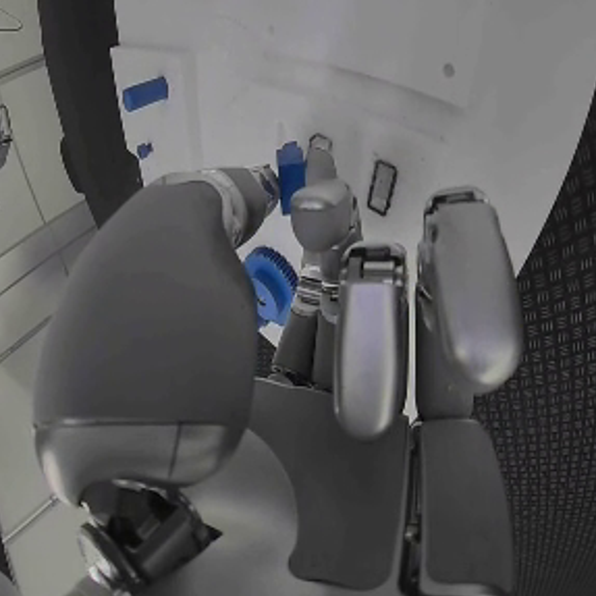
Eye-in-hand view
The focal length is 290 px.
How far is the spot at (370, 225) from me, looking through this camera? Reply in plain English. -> The spot at (370, 225) has a depth from the camera of 5.6 inches.
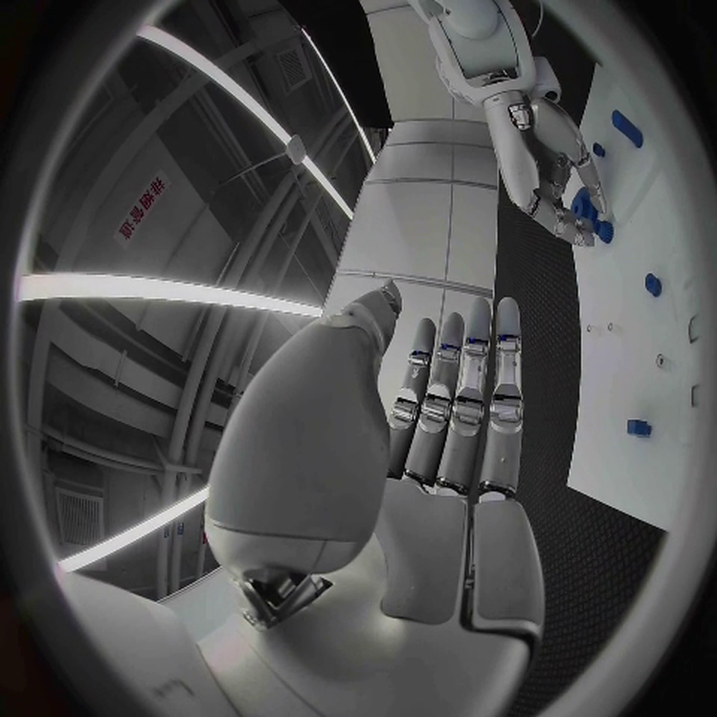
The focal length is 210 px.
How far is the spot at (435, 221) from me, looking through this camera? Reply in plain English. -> The spot at (435, 221) has a depth from the camera of 51.3 inches.
